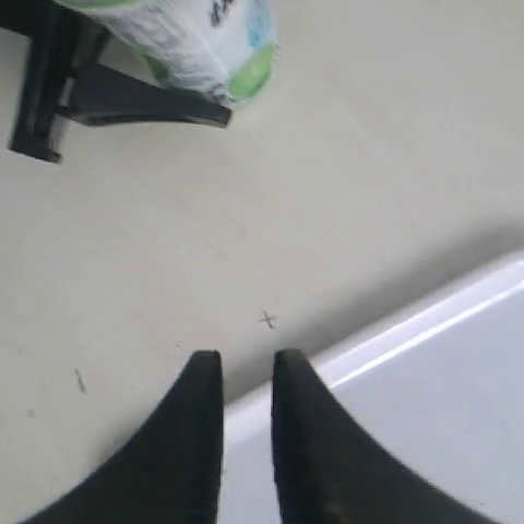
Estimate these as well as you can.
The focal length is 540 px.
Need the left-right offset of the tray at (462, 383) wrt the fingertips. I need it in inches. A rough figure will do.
Right 4 inches
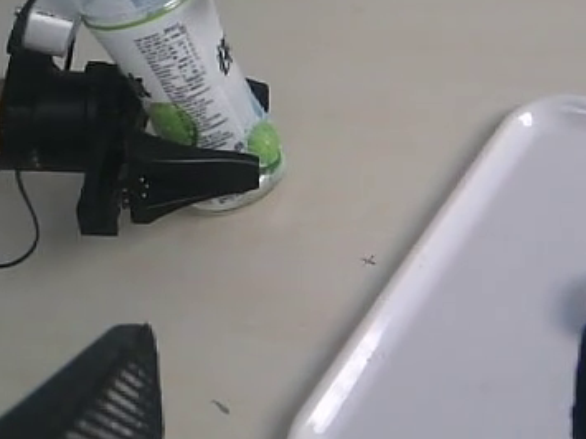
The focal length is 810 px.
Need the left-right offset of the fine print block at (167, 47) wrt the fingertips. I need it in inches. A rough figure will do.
Left 4 inches
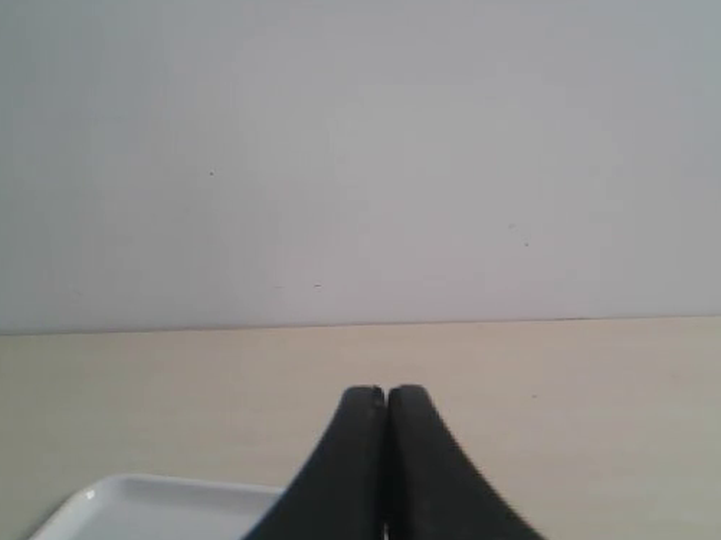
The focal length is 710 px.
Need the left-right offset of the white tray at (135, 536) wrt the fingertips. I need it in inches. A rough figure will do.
Left 6 inches
